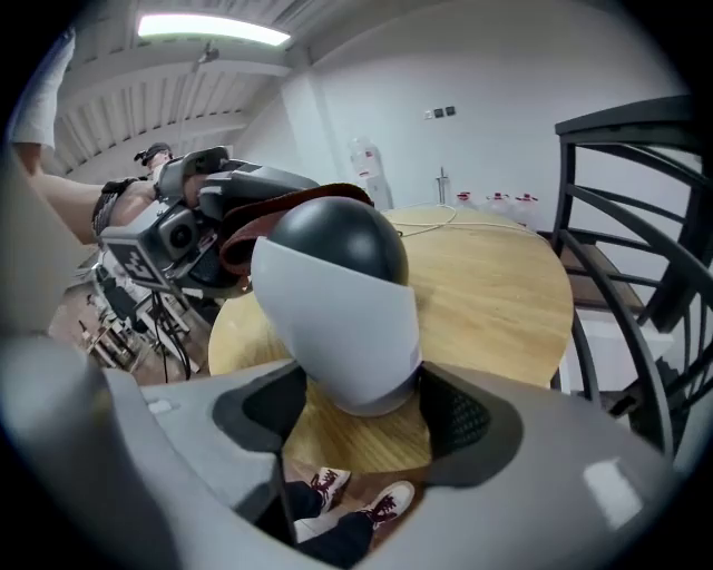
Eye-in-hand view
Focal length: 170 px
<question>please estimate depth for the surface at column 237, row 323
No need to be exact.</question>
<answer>0.20 metres</answer>
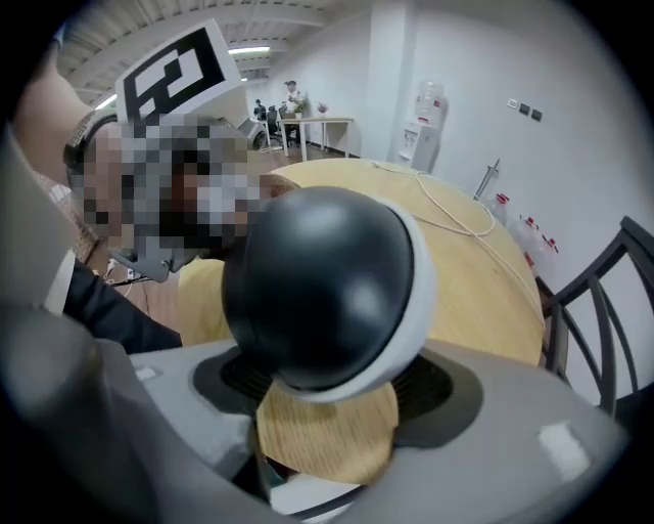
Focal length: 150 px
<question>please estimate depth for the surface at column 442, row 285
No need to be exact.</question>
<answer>0.14 metres</answer>
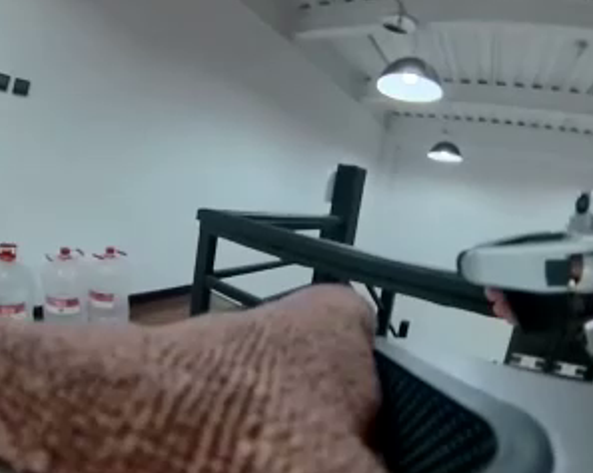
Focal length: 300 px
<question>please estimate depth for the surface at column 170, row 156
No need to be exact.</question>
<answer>2.03 metres</answer>
